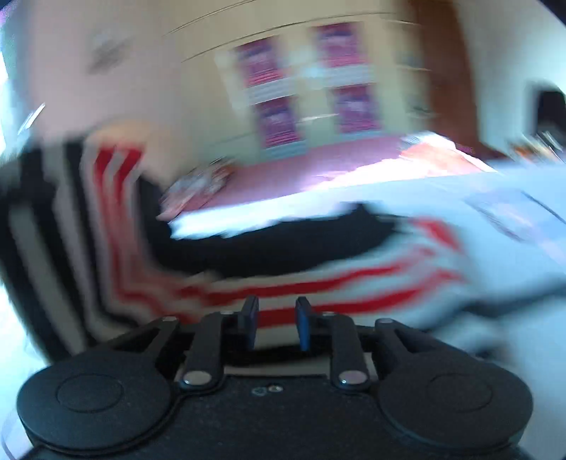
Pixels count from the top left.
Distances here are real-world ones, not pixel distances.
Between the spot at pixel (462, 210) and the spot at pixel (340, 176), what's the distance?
3 ft
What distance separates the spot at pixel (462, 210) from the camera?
About 1 ft.
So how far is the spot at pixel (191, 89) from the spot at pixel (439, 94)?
Close to 9 ft.
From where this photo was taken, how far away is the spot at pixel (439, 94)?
Around 8 ft.
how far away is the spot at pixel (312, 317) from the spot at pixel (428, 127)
They're about 11 ft apart.
